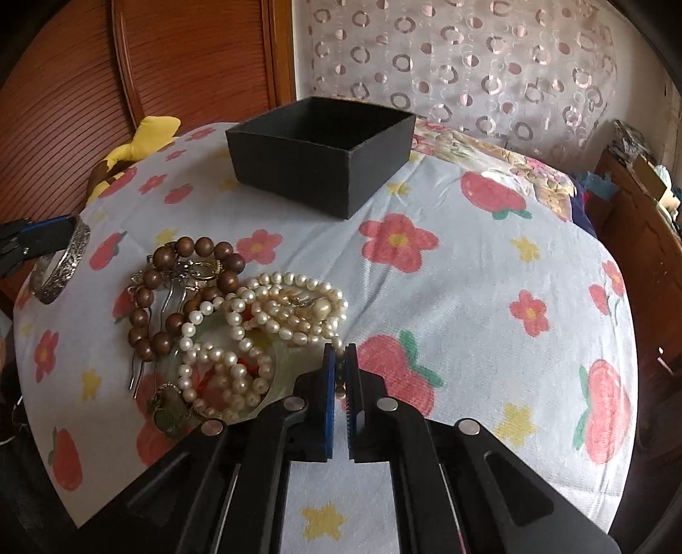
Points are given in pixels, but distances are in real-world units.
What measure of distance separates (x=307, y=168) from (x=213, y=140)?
25.9cm

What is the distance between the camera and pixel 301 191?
19.2 centimetres

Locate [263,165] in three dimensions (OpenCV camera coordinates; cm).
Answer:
(-6.2, -10.0, 19.2)

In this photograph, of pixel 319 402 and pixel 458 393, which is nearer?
pixel 319 402

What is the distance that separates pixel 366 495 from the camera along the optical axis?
0.090 metres

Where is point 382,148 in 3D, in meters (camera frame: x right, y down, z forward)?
(0.033, -0.106, 0.178)

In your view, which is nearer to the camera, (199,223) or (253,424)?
(253,424)

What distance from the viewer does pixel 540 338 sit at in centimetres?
13.2

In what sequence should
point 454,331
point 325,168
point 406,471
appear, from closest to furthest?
point 406,471, point 454,331, point 325,168

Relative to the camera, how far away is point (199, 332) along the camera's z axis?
137 mm

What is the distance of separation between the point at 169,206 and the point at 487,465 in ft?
0.986

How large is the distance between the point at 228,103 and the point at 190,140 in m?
0.773

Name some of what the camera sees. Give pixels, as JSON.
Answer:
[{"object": "wooden headboard", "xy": [128, 64]}, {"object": "pearl necklace", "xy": [273, 311]}, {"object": "brown wooden bead bracelet", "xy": [171, 290]}]

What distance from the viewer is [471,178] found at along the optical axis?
9.32 inches

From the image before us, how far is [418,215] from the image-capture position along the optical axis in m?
0.197

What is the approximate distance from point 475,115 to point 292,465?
2078 mm

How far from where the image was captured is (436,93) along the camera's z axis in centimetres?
139.9

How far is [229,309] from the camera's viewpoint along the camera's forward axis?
13.6cm
